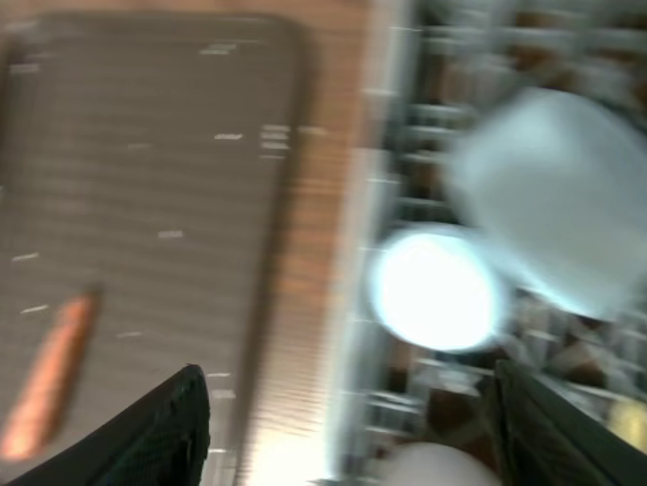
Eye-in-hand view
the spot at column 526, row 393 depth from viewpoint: 7.5 centimeters
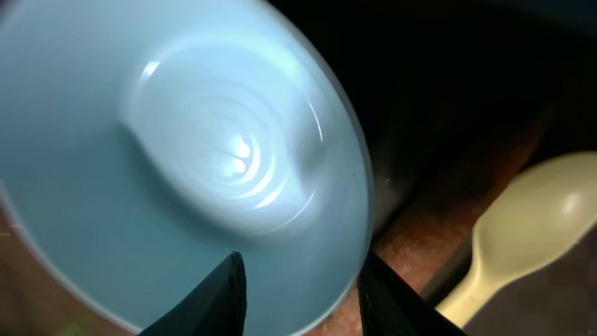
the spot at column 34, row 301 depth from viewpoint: 20.4 centimeters
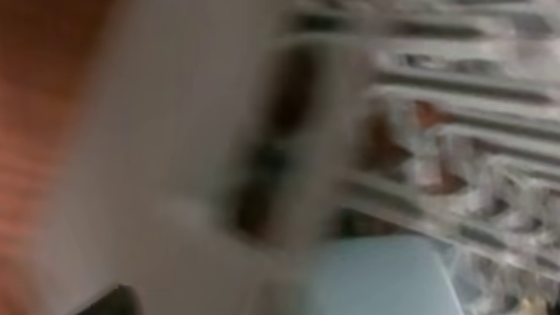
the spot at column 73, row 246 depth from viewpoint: 17.4 centimeters
